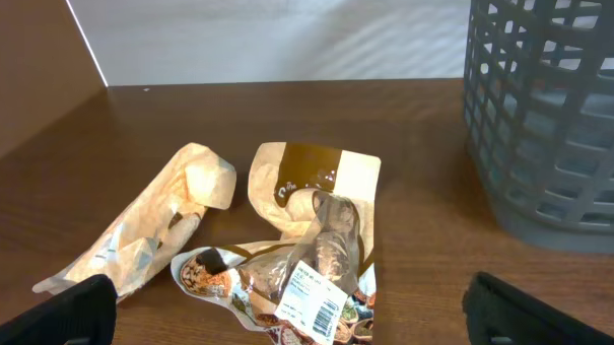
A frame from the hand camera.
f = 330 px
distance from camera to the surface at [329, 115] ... 503mm
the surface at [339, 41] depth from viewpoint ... 568mm
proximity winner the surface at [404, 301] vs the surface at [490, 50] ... the surface at [404, 301]
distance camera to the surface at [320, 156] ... 322mm
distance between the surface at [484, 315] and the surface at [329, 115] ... 435mm
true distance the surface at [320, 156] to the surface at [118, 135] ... 366mm
